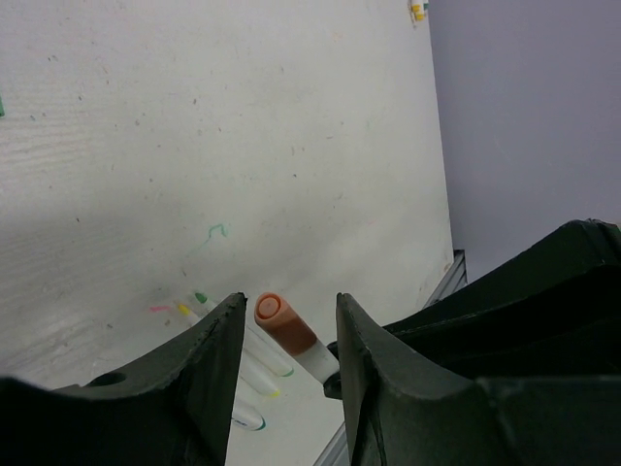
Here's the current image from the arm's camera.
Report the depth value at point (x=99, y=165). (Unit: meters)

0.184

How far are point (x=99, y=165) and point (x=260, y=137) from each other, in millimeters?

124

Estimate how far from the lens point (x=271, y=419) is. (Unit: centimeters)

28.5

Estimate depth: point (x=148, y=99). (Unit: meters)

0.207

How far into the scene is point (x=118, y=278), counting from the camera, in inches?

7.5

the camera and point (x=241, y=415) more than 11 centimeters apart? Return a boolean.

true

